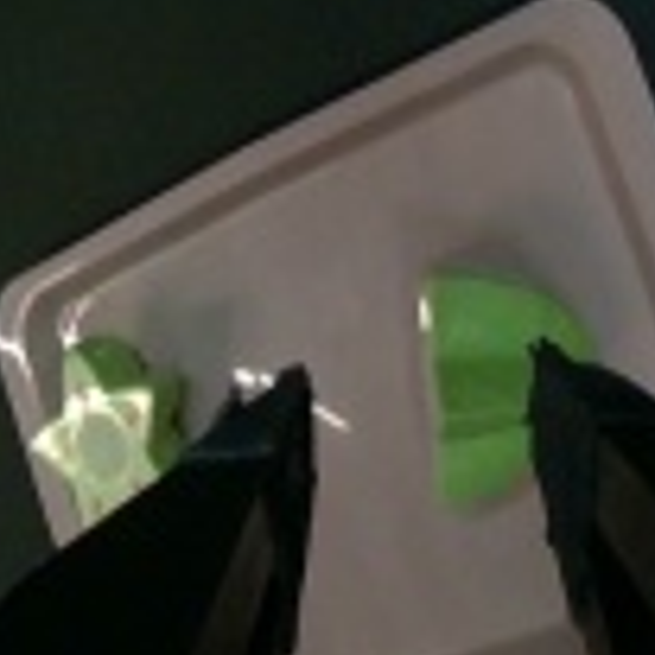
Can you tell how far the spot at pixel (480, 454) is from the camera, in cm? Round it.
It's about 27 centimetres away.
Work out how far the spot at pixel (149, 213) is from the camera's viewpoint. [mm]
Somewhere near 318 millimetres.
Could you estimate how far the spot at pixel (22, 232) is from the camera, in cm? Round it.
Roughly 34 centimetres from the viewpoint.
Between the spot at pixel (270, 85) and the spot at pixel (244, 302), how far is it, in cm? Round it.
My estimate is 5 centimetres.
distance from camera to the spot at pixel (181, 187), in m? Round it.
0.31 metres, roughly.
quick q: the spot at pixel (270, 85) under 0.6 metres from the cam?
yes
